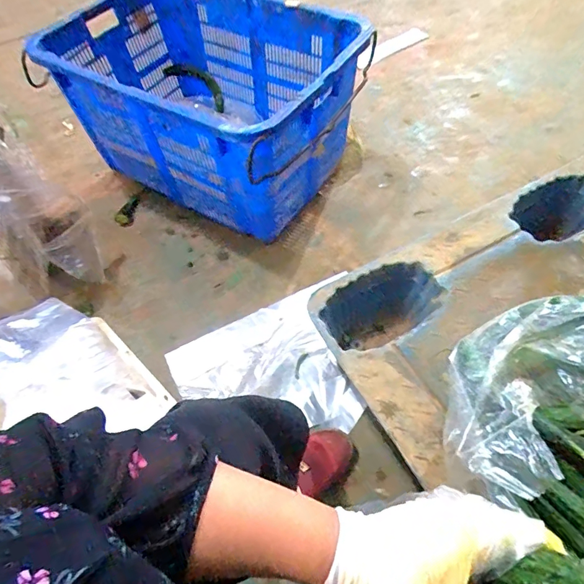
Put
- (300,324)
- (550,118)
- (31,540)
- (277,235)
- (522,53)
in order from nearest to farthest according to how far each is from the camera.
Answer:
(31,540) → (300,324) → (277,235) → (550,118) → (522,53)

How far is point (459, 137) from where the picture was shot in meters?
1.308

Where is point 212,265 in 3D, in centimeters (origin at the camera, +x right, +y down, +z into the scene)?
(-19.8, -6.5, 104.4)

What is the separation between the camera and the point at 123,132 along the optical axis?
38.82 inches

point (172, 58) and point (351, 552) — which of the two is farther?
point (172, 58)

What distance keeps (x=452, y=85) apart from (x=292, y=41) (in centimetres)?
63.0

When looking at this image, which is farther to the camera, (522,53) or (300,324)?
(522,53)

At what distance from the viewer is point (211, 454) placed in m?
0.312

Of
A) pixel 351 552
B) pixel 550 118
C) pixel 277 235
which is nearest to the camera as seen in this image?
pixel 351 552

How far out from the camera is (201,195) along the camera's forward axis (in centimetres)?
102.1

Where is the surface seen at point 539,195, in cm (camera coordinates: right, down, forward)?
(54.8, -21.3, 93.1)

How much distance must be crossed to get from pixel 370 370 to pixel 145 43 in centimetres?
111.0

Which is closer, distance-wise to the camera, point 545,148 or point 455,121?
point 545,148

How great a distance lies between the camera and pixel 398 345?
2.432ft

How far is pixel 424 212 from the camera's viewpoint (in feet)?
3.726

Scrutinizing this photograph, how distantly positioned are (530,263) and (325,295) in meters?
0.412

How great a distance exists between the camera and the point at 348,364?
720 mm

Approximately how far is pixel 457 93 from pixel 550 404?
1.257m

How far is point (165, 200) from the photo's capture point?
1.115 m

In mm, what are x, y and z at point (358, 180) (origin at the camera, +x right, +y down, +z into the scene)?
(187, -314, 1182)

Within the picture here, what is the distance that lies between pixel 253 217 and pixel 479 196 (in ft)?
2.047

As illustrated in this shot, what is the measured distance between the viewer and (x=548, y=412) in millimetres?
527

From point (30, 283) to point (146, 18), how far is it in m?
0.767
